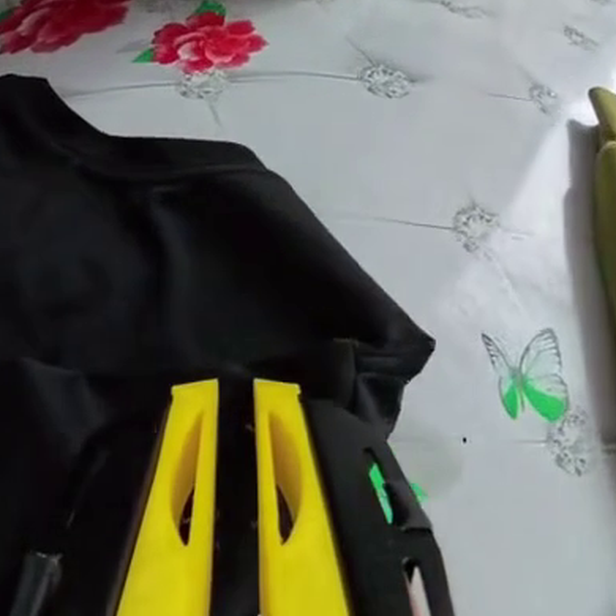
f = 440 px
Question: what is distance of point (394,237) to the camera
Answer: 27.1 centimeters

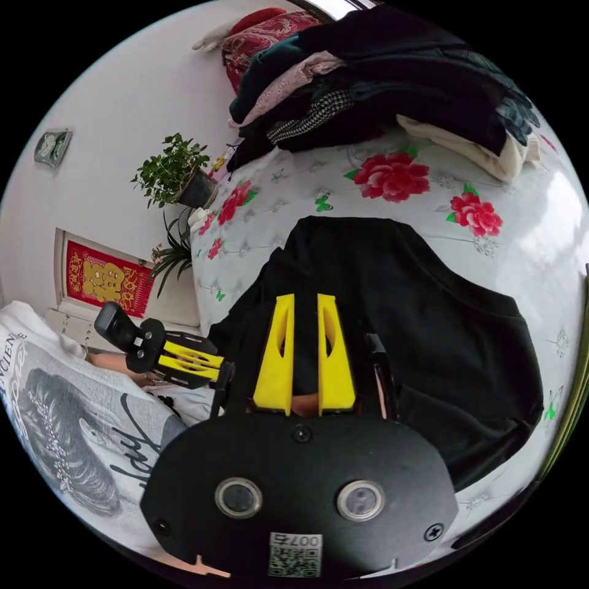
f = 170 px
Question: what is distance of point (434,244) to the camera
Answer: 20.3 centimeters

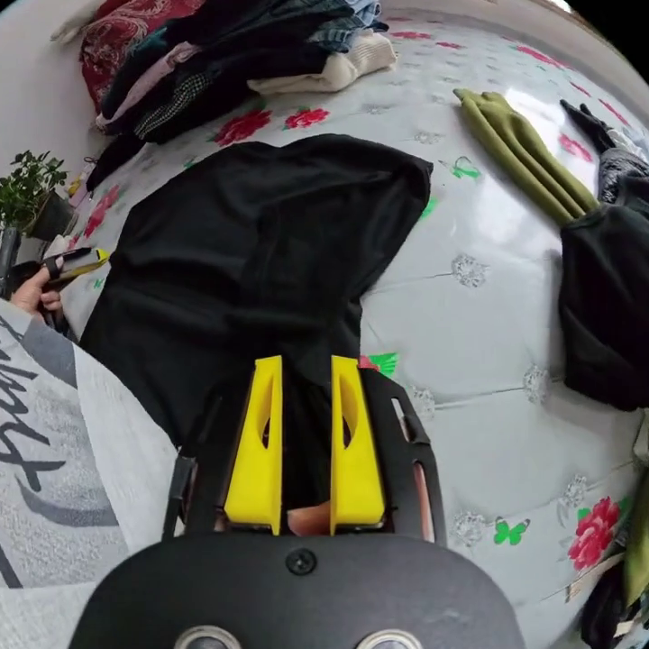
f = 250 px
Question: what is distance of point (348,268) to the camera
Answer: 27.4 centimeters

